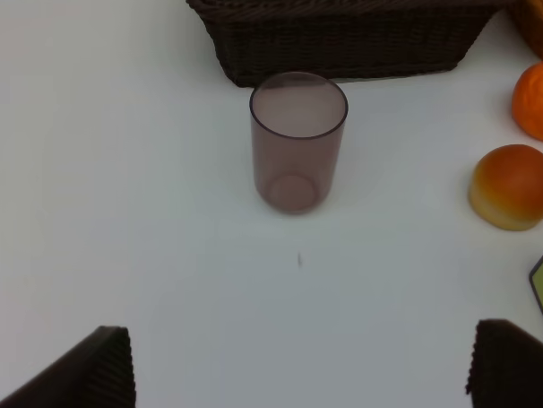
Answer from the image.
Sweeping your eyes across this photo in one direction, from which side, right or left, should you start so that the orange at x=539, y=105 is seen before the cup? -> Right.
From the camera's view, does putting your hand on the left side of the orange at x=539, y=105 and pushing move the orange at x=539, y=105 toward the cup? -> No.
